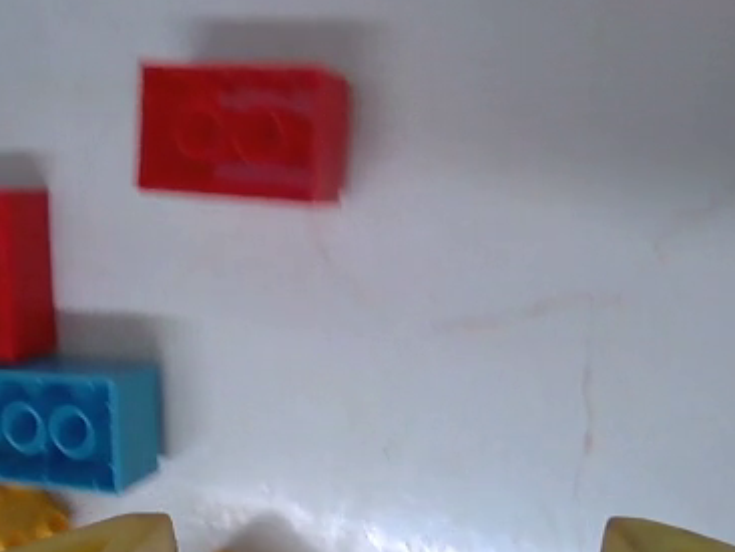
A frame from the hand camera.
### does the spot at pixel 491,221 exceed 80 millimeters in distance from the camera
Yes

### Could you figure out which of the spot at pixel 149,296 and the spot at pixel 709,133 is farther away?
The spot at pixel 149,296

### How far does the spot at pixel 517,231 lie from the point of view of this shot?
About 191 millimeters

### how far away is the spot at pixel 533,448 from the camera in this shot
About 194 millimeters

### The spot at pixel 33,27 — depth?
About 229 millimeters

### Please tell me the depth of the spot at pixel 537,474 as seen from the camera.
About 195 millimeters

